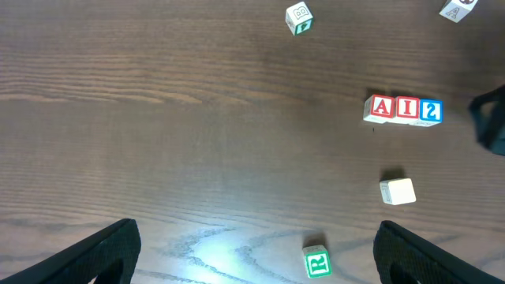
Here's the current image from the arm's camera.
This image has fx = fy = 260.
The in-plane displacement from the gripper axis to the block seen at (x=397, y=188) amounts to 184mm right and 126mm down.
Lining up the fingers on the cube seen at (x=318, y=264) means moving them 80mm right and 204mm down.
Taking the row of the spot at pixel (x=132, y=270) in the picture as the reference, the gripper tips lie above it.
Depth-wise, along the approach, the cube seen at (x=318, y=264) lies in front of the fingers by 147mm.
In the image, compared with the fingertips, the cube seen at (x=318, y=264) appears lower.
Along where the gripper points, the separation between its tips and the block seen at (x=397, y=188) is 198mm.
